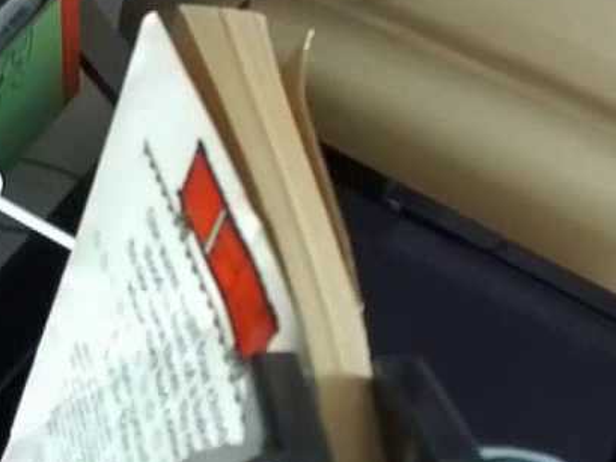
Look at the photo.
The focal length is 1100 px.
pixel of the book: column 122, row 339
